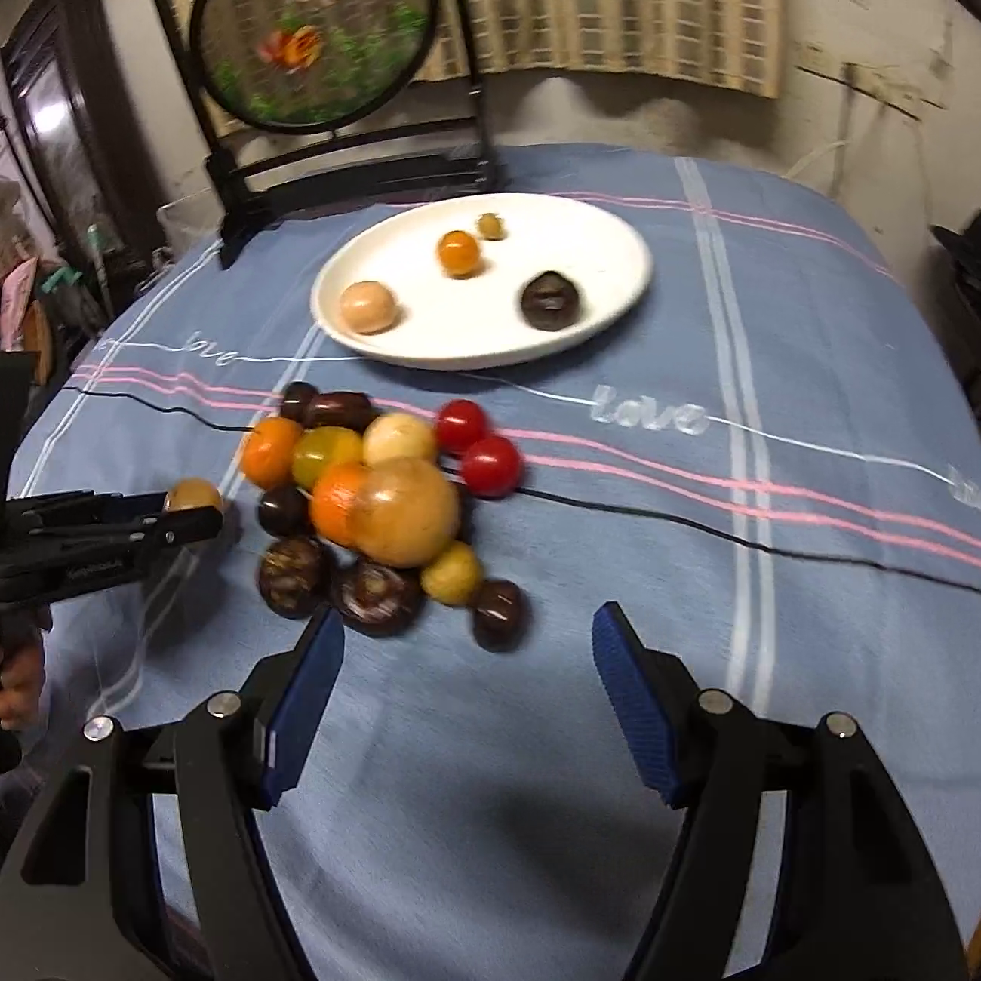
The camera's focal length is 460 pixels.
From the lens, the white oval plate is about 0.31 m away.
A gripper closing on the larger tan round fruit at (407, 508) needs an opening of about 0.04 m.
